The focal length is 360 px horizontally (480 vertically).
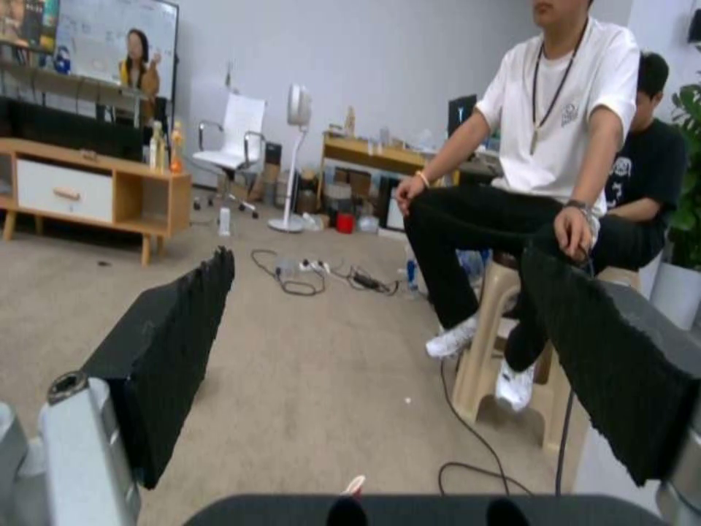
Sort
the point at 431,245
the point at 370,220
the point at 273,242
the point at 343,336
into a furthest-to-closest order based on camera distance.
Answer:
the point at 370,220, the point at 273,242, the point at 343,336, the point at 431,245

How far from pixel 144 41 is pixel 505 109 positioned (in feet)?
11.411

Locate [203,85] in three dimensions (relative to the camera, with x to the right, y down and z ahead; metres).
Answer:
(-1.900, -1.646, 4.429)

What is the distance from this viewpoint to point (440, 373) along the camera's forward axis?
152.7cm

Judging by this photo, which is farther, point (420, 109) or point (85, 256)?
point (420, 109)

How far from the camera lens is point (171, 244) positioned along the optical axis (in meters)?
2.273

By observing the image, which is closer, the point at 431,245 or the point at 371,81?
the point at 431,245

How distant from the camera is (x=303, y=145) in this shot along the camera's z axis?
15.284 feet

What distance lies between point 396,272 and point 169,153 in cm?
170.2

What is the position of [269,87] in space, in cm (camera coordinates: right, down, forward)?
(-108.5, -165.1, 449.2)

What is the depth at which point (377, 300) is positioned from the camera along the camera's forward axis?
2179mm

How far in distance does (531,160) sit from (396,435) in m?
0.843

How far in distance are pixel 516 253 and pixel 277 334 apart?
98.2cm

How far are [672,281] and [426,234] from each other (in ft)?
9.278

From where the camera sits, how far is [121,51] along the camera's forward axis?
3.896 meters

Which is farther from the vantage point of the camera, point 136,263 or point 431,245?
point 136,263

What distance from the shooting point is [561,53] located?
114.1 cm

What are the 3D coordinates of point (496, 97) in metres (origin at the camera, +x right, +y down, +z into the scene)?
(0.541, -0.467, 1.353)

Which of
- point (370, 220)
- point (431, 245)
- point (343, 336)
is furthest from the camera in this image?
point (370, 220)

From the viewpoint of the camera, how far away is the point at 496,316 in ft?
3.987

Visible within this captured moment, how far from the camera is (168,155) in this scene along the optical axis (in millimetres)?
2012

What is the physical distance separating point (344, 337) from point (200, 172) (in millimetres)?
3542

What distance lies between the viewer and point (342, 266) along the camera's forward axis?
264.5 centimetres
